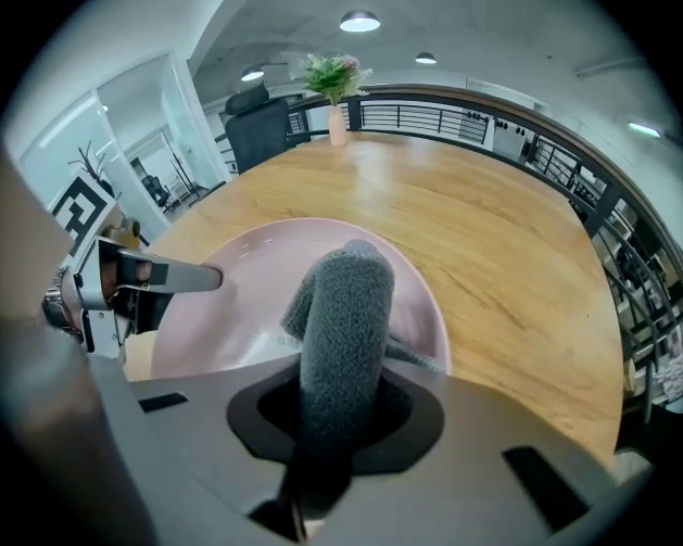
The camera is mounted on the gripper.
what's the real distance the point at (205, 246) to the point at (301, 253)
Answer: 0.199 m
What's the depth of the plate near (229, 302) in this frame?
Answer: 0.155 m
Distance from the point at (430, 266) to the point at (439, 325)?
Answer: 0.086 m
